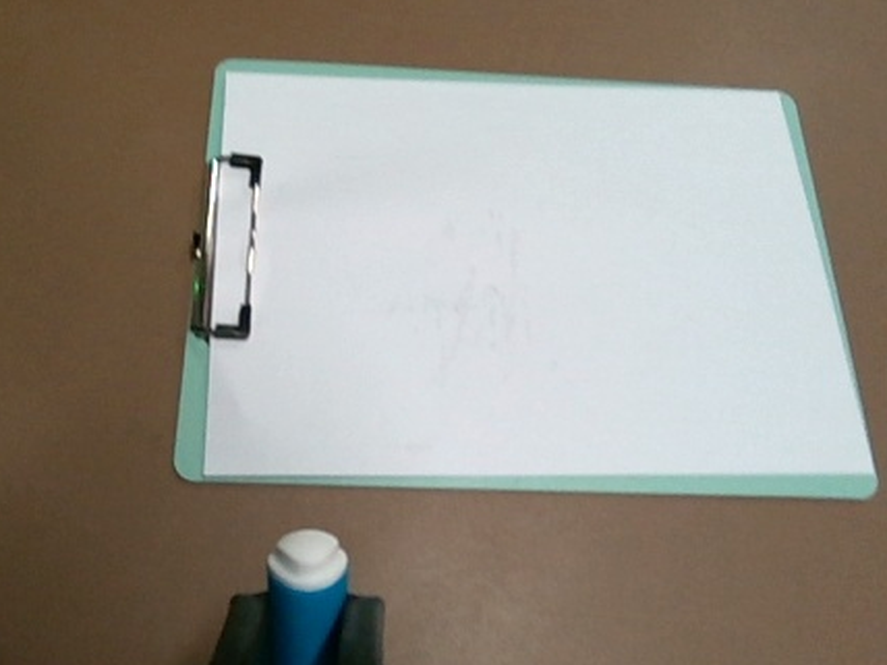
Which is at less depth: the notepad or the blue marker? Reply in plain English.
The blue marker is in front.

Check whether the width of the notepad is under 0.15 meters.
no

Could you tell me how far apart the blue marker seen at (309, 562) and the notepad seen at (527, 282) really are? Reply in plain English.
About 0.256 meters.

